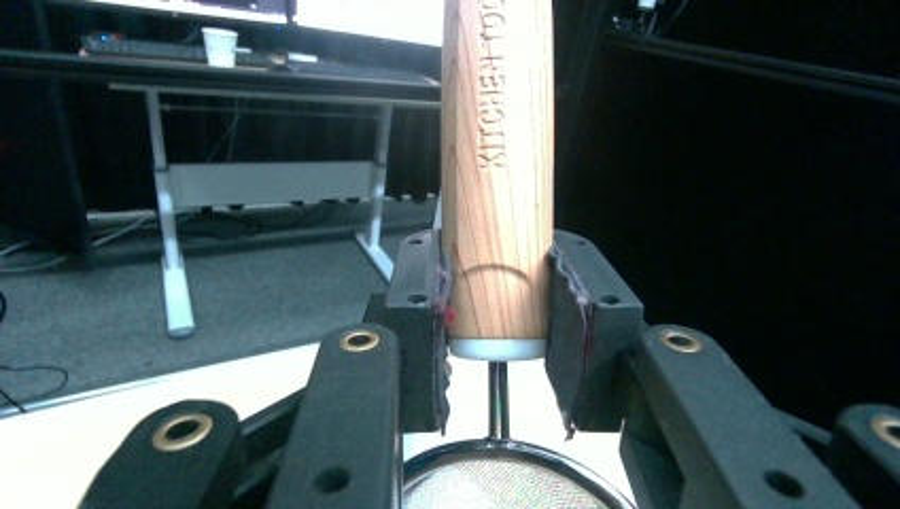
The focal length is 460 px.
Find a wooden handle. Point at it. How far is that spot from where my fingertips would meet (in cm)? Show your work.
Where the fingertips would meet: pixel (491, 262), depth ≈ 11.2 cm
Wooden handle: pixel (497, 32), depth ≈ 9.5 cm
Ahead = object depth - fingertip depth = 9.5 - 11.2 = -1.7 cm
Right of the fingertips ≈ 0.0 cm
Down from the fingertips ≈ -4.8 cm
Total distance = sqrt(ahead^2 + right^2 + down^2) = sqrt((-1.7)^2 + 0.0^2 + (-4.8)^2) = 5.1 cm
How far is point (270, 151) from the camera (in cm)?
181.1
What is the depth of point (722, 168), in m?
1.32
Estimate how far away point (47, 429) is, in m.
0.38
